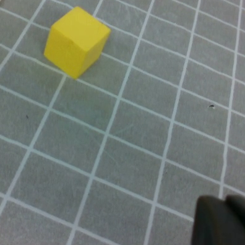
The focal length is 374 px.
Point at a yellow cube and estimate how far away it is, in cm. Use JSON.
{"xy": [77, 41], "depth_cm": 28.6}
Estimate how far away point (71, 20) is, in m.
0.295
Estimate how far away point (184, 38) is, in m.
0.374
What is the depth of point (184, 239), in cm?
26.1
